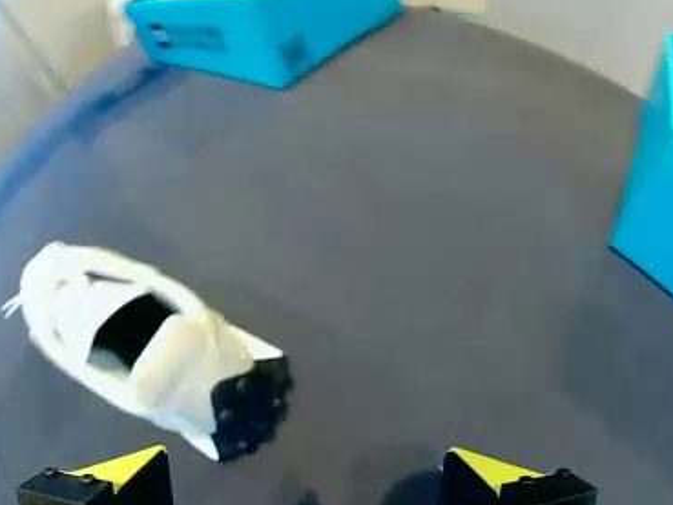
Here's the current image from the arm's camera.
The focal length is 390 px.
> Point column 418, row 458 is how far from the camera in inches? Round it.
9
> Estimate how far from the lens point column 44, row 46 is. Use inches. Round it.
49
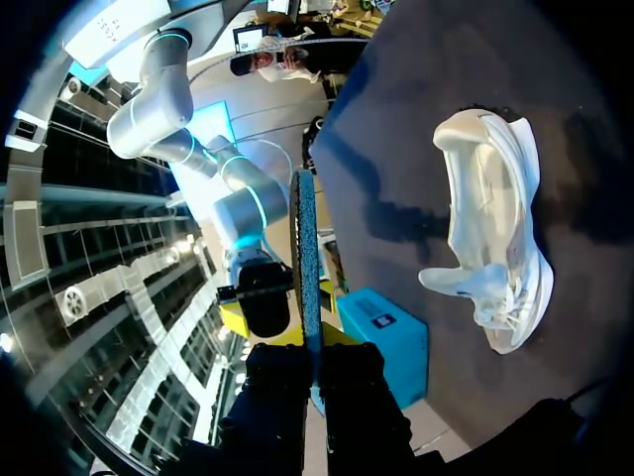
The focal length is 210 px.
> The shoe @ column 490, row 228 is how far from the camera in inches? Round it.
7
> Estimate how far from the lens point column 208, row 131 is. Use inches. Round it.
55
